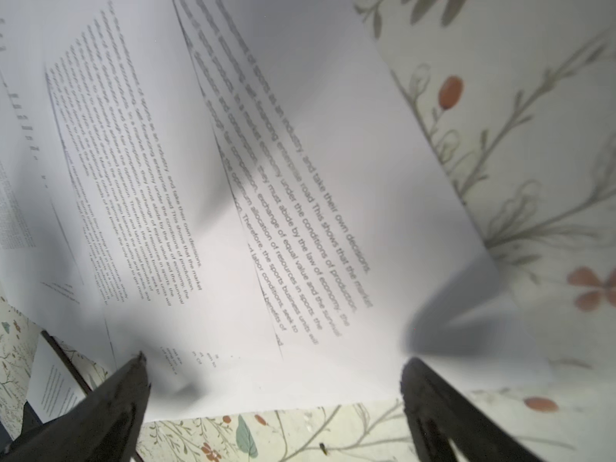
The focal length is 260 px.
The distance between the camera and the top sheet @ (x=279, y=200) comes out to 0.11 meters.
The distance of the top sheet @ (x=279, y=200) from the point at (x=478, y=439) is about 0.09 meters.
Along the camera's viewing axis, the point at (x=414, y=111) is 0.08 meters out.
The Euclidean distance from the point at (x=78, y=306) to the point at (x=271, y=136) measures 0.24 meters.
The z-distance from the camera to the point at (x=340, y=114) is 0.09 meters.
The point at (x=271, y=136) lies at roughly 0.10 meters from the camera.
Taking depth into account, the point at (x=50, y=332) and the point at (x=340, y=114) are 0.36 meters apart.
